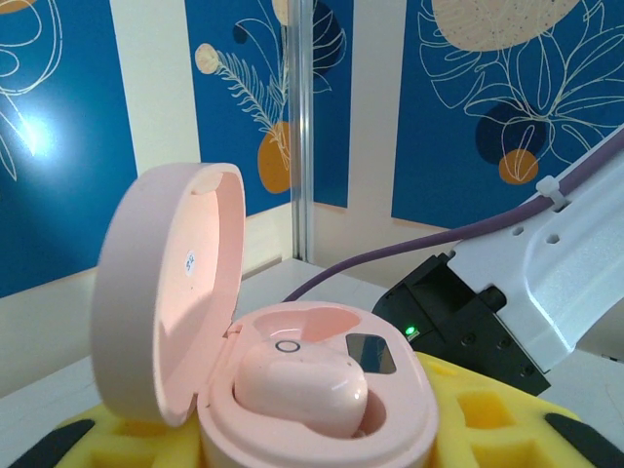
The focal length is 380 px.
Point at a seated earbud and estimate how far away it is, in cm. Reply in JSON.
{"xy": [310, 384], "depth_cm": 5.7}
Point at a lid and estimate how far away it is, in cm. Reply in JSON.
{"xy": [166, 246], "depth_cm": 4.5}
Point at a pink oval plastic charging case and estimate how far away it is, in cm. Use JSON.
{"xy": [170, 348], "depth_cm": 6.8}
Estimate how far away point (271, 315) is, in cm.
9.2
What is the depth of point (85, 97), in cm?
52.9
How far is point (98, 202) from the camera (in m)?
0.572
